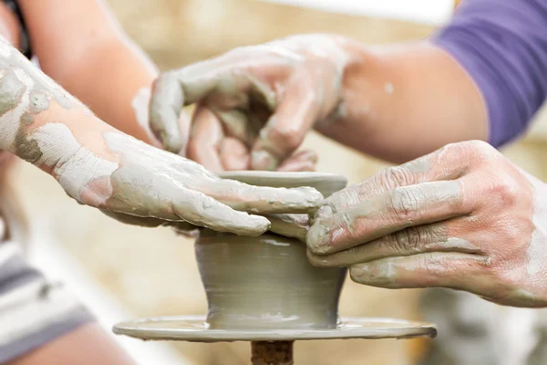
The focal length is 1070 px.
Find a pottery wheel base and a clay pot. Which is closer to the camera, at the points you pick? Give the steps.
Pottery wheel base: pixel (272, 335), depth ≈ 67.2 cm
Clay pot: pixel (268, 274), depth ≈ 74.5 cm
Depths: 67.2 < 74.5
Closer to the camera: pottery wheel base
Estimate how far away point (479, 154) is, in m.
0.721
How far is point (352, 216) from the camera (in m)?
0.699
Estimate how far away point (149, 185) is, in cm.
65.1
